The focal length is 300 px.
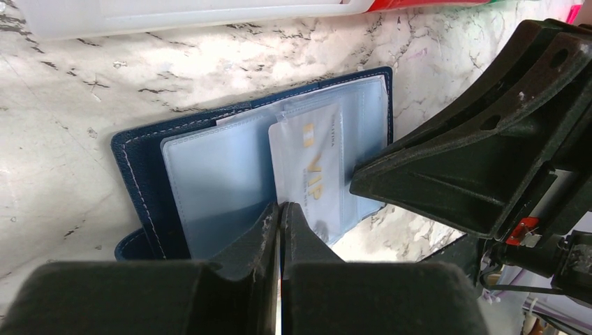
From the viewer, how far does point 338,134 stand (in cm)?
17.3

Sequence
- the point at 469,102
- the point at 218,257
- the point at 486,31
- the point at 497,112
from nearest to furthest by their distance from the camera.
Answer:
1. the point at 218,257
2. the point at 497,112
3. the point at 469,102
4. the point at 486,31

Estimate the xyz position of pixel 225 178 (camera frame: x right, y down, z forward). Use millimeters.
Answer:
(-33, 3, 138)

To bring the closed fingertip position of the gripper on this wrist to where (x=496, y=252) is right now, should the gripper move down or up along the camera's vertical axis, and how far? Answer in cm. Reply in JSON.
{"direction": "down", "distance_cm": 9.7}

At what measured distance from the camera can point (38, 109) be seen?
9.8 cm

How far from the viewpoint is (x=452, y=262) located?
0.357 meters

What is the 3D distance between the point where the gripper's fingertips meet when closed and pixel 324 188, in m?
0.035

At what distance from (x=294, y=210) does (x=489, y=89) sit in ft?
0.385

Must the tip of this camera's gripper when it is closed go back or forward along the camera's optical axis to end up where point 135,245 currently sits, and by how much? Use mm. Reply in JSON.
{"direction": "back", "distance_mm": 23}

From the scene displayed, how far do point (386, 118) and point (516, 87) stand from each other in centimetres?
7.7

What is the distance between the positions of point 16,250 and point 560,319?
85.8cm

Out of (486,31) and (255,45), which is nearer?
(255,45)

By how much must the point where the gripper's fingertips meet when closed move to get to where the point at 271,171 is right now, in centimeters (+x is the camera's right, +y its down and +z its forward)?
(-0.7, -1.9, 0.3)

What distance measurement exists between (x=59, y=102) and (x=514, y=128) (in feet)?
0.583

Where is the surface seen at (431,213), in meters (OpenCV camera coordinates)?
(0.075, 0.024, 0.170)

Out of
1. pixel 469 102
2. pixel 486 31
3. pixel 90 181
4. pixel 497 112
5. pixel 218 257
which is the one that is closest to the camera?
pixel 218 257

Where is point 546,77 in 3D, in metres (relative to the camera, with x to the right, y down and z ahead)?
(0.099, -0.037, 0.119)

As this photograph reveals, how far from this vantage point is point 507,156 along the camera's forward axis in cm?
14.5

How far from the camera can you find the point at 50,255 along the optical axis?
0.110 m

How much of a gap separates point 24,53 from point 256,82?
83mm

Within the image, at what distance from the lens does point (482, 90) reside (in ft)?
0.510

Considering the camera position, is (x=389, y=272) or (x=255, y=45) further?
(x=255, y=45)

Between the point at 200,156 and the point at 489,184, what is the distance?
14.3cm

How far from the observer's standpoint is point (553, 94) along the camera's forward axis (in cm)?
11.7

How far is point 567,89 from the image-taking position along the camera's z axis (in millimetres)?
120

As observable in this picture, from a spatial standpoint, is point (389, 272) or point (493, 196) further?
point (493, 196)

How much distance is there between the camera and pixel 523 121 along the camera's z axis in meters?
0.130
